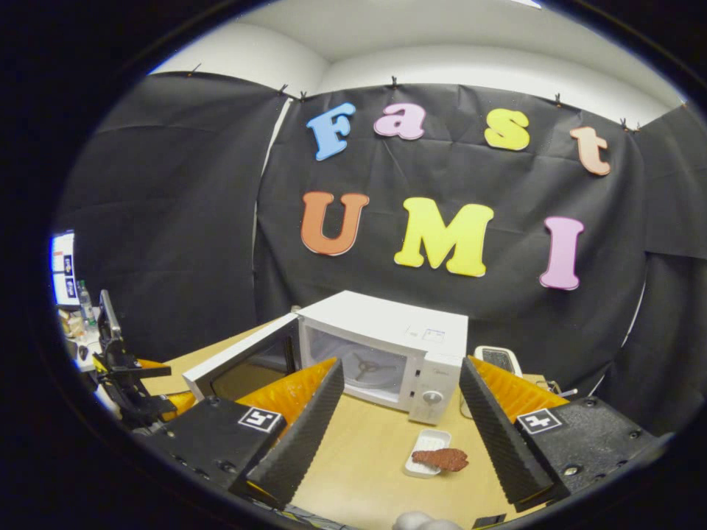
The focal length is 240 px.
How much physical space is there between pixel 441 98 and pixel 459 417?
4.599 ft

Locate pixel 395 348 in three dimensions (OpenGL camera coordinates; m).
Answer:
(0.084, -0.203, -0.466)

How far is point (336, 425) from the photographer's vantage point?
1.445 feet

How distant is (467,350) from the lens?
79.3 cm

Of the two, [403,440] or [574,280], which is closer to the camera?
[403,440]

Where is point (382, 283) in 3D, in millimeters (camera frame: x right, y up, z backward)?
(118, -87, -948)

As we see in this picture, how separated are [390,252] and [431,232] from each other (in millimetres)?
184

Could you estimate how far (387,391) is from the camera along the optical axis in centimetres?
54.0

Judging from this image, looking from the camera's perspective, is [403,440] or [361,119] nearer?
[403,440]

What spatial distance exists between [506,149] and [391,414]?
1.11 metres

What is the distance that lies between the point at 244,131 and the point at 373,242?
0.97 meters

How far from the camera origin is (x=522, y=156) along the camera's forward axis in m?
0.65

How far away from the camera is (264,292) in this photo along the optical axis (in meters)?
1.14

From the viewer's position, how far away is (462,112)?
2.424 ft

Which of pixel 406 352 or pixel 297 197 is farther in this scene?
pixel 297 197

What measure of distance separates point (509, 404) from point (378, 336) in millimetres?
448

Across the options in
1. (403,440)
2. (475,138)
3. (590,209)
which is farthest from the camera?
(475,138)

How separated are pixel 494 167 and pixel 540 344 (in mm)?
822

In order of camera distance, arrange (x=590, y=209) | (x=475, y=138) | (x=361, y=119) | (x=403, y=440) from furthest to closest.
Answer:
1. (x=361, y=119)
2. (x=475, y=138)
3. (x=590, y=209)
4. (x=403, y=440)

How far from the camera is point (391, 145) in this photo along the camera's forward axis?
902mm

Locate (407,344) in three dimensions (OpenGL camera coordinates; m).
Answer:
(0.111, -0.193, -0.465)

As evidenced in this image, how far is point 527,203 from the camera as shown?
2.199ft

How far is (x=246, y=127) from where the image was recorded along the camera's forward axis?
3.091 ft
